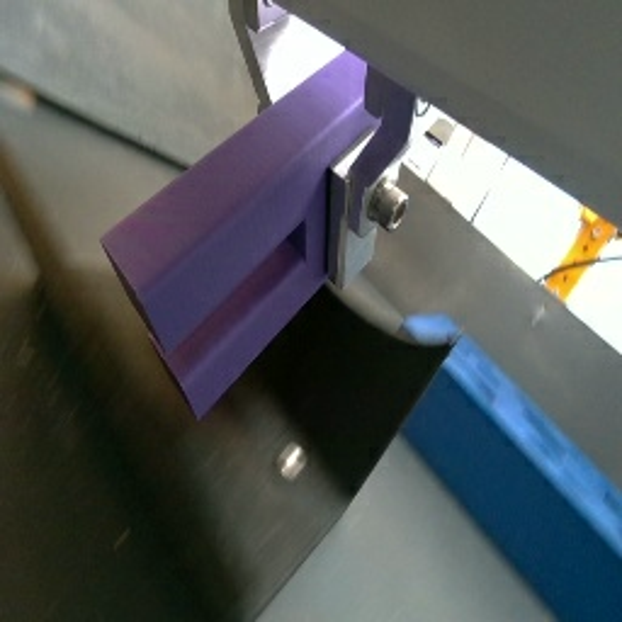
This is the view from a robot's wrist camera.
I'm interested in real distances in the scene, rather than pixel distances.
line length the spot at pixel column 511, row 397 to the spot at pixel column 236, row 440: 29.2cm.
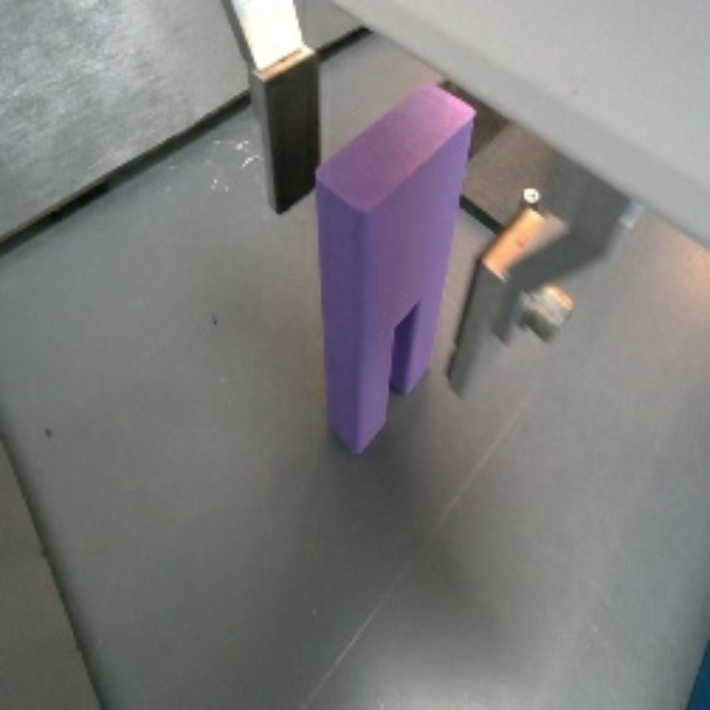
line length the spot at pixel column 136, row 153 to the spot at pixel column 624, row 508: 30.5cm.
